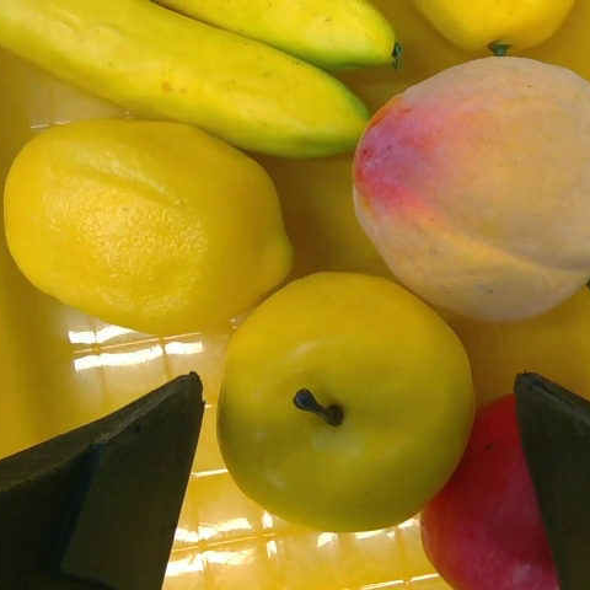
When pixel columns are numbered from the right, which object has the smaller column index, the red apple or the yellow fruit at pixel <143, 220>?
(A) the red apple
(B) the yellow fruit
A
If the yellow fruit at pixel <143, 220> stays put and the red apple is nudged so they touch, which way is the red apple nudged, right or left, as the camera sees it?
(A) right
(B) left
B
